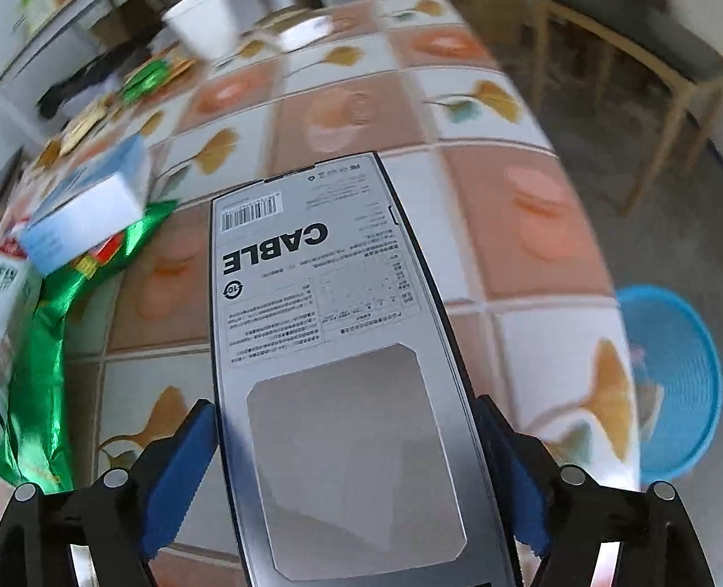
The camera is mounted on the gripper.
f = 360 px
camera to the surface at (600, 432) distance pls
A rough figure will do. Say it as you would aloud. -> Eleven centimetres.
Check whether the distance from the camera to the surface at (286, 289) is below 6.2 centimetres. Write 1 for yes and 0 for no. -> 0
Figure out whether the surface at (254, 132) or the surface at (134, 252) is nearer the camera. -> The surface at (134, 252).
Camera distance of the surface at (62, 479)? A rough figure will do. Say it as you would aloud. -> Eleven centimetres.
